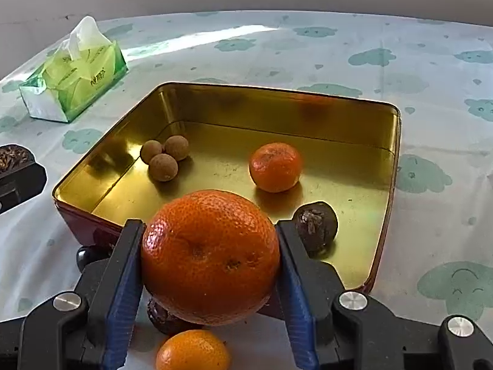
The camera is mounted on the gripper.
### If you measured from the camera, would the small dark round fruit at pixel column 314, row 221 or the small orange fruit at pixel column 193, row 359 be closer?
The small orange fruit

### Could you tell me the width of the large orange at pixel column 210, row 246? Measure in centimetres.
3.9 centimetres

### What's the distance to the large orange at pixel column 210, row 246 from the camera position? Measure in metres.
0.097 metres

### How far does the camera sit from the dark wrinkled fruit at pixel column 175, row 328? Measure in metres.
0.204 metres

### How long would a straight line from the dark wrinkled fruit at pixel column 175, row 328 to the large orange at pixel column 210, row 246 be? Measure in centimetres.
14.0 centimetres

